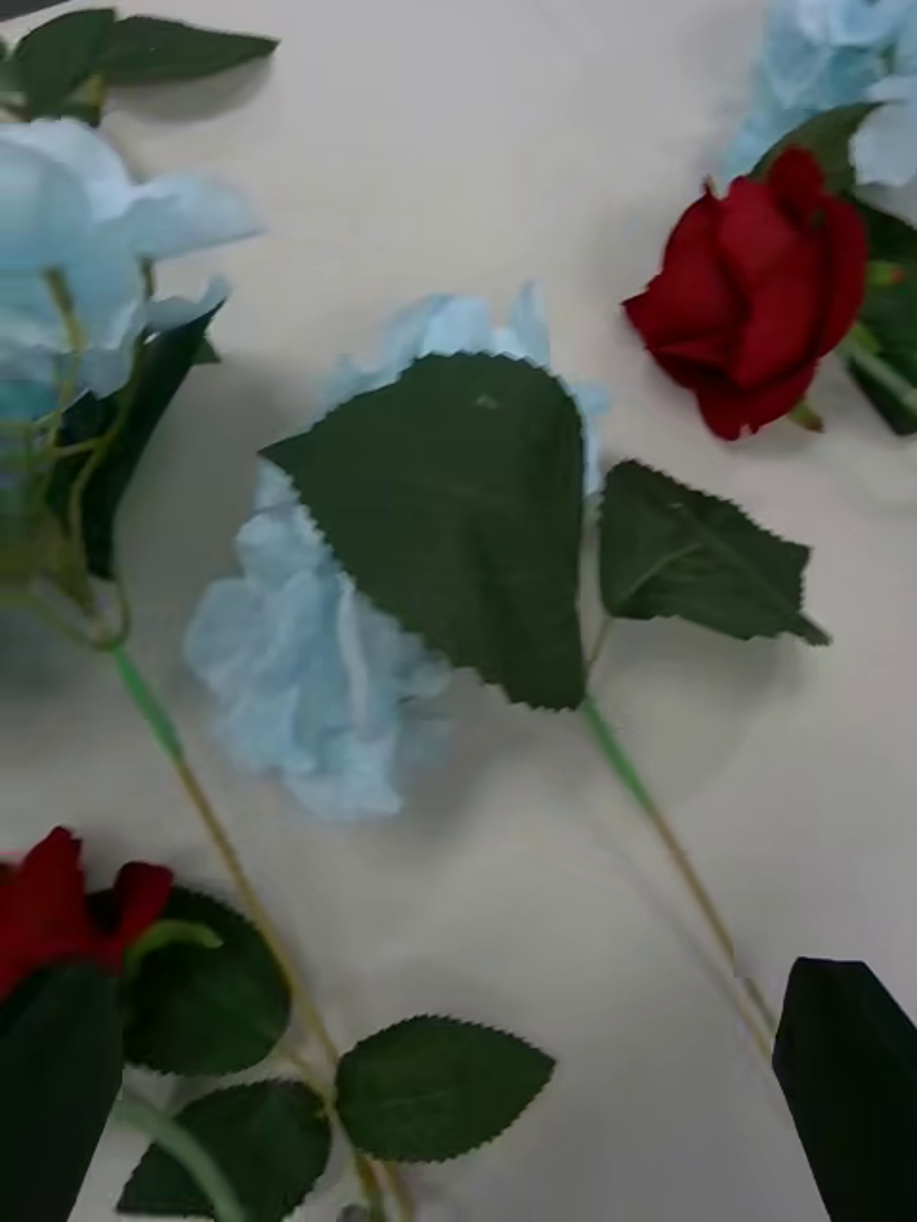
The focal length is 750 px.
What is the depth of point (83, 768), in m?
0.221
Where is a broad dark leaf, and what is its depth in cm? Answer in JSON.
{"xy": [415, 1089], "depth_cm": 19.1}
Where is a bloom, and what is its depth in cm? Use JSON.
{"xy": [746, 302], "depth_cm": 24.4}
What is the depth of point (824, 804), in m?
0.258
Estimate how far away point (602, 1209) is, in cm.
21.2
